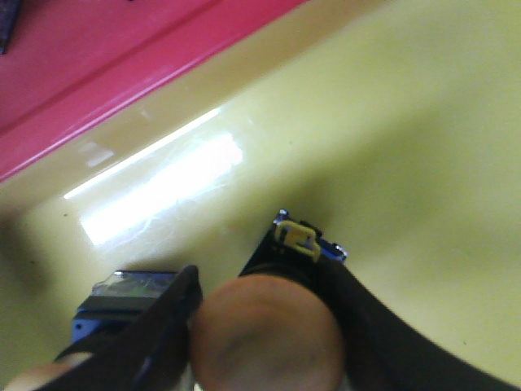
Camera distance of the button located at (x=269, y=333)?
8.1cm.
